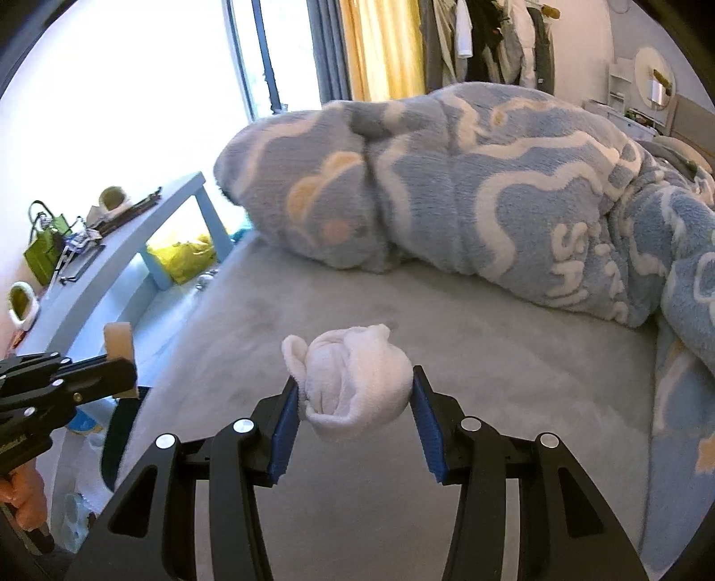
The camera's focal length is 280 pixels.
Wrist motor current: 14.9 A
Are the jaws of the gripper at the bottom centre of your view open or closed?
Open
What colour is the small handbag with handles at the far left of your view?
Green
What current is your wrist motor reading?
My wrist motor current is reading 14.9 A.
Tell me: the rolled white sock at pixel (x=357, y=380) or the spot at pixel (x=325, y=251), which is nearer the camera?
The rolled white sock at pixel (x=357, y=380).
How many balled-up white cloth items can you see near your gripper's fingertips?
One
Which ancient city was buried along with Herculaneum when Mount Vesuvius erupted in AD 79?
Pompeii was buried along with Herculaneum in that eruption.
